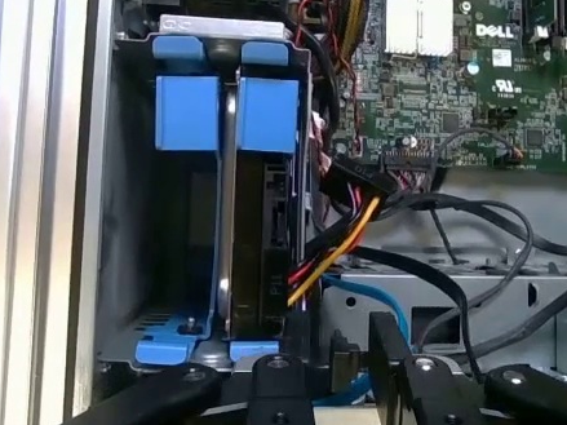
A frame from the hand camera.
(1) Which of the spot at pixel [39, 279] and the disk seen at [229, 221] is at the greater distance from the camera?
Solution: The spot at pixel [39, 279] is further away.
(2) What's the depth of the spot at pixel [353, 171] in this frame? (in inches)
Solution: Looks like 7.0in.
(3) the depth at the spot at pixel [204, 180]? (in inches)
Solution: Somewhere near 12.7in.
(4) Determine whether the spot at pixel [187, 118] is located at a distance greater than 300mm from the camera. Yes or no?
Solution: no
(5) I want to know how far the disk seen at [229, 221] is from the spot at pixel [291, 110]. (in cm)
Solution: About 4.7cm.
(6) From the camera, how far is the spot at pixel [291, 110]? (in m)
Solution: That's 0.181m.
